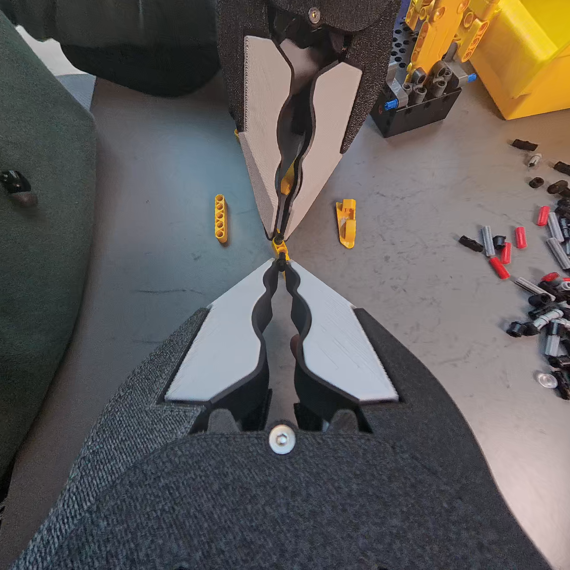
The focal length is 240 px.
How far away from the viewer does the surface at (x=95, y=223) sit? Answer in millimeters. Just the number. 201
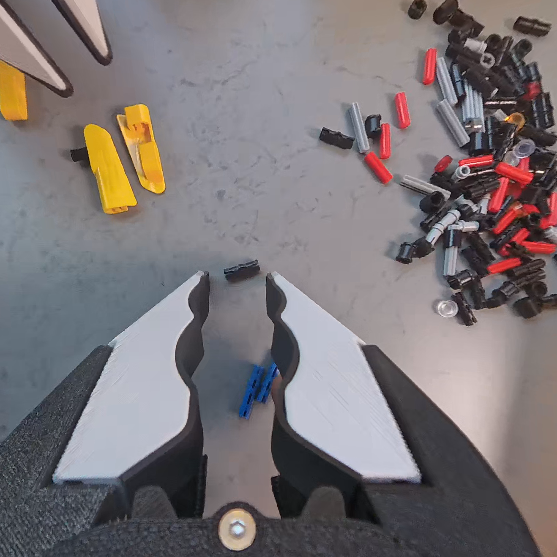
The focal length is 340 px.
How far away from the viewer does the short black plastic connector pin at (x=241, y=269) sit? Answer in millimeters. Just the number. 153
